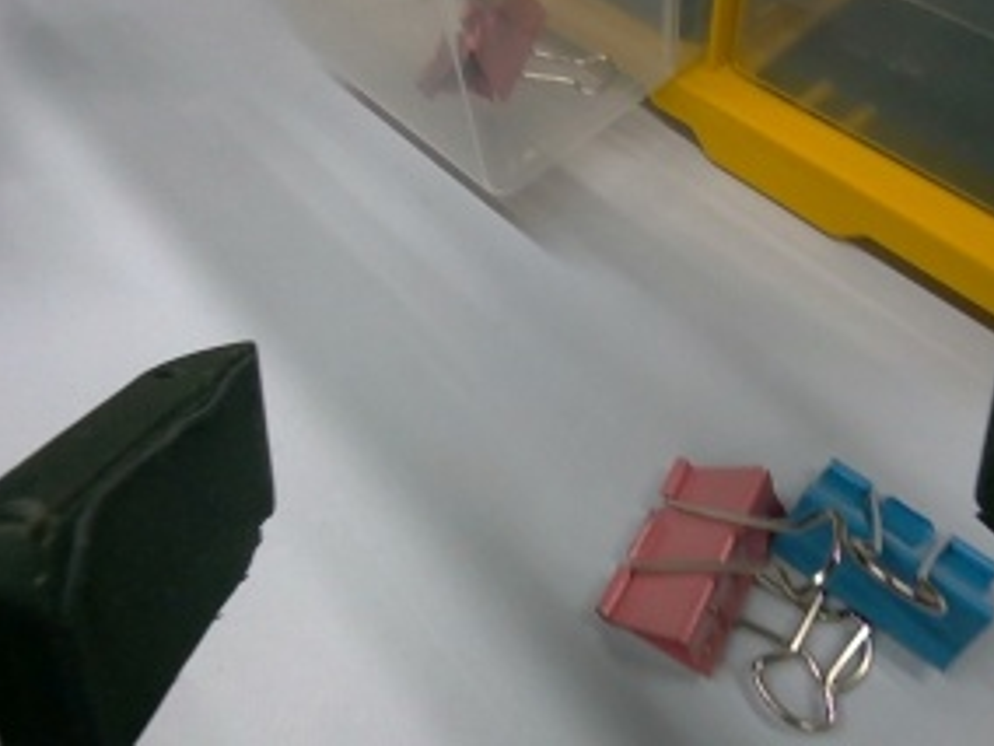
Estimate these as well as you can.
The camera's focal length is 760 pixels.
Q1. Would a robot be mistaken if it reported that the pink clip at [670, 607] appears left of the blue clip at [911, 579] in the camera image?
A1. No.

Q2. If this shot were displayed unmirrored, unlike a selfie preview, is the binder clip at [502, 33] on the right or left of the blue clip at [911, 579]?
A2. Left.

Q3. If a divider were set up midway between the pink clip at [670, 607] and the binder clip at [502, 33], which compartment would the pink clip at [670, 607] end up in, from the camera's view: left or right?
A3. Right.

